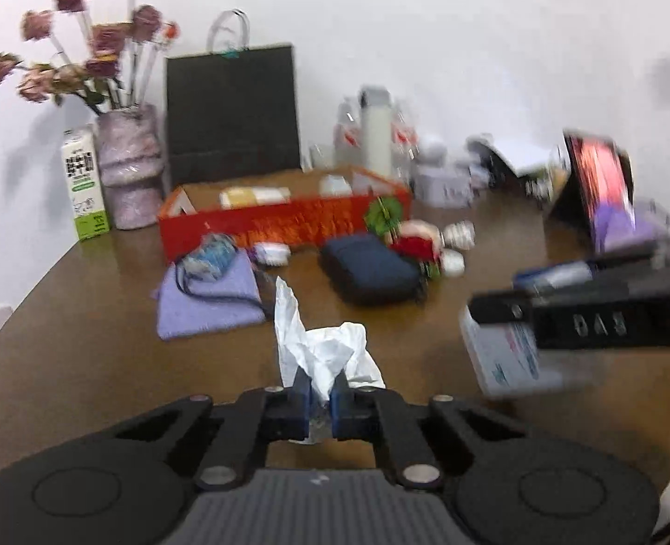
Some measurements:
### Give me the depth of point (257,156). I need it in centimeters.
Point (257,156) sits 62.6 centimeters from the camera.

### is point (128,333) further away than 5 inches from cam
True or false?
true

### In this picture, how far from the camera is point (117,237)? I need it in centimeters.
In camera coordinates, point (117,237) has a depth of 55.2 centimeters.

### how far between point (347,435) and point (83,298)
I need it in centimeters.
The distance from point (347,435) to point (83,298) is 39.0 centimeters.

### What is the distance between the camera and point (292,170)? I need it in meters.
The camera is separated from point (292,170) by 0.653 meters.

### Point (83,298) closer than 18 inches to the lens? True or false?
true

